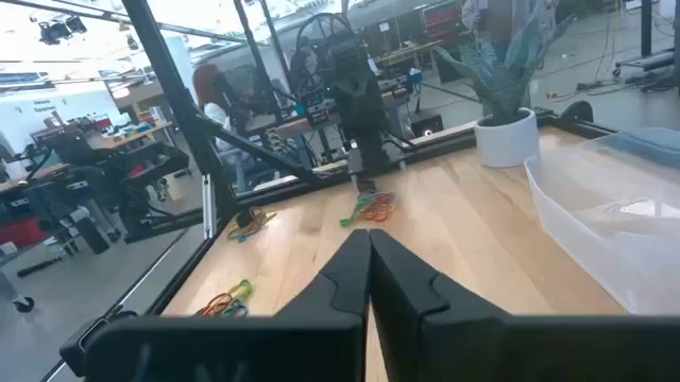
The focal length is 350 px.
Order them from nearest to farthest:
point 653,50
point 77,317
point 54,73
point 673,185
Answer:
point 673,185, point 77,317, point 653,50, point 54,73

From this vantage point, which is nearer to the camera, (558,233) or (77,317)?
(558,233)

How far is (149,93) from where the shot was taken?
4132 millimetres

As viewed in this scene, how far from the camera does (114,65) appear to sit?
3967mm

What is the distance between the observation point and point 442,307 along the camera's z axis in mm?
60

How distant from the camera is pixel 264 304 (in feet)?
1.425

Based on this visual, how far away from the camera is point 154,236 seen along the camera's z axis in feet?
2.785

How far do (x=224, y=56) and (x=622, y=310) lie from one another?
13.043ft

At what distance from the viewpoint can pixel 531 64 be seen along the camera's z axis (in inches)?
20.53

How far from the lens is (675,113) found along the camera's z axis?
2.316 metres

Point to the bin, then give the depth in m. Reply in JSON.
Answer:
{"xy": [616, 212], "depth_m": 0.389}

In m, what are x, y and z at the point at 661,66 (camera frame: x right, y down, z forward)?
(2.771, -1.057, 2.936)

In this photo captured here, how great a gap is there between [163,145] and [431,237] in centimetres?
66.1

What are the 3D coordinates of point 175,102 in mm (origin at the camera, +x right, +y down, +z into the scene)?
(-340, -184, 724)

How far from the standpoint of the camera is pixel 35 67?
355.6cm

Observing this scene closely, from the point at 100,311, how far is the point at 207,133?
2333mm

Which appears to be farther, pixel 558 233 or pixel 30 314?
pixel 30 314

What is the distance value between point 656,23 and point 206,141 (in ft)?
14.065
